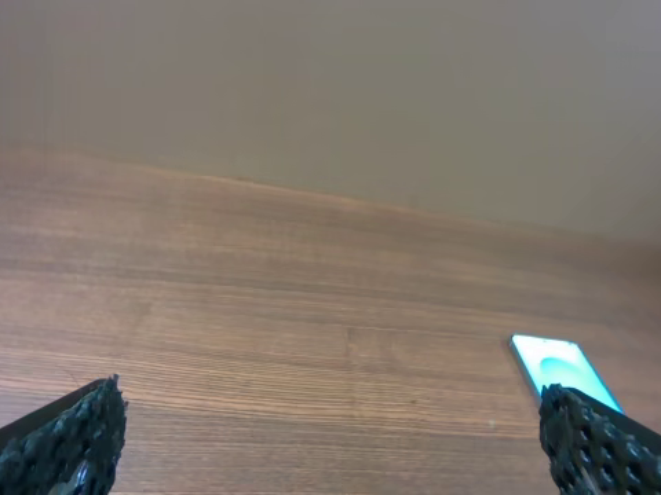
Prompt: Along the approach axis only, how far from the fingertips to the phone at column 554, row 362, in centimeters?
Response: 24.1

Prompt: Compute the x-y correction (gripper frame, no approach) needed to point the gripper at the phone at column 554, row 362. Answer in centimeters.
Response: 18.9 to the right; 19.3 down

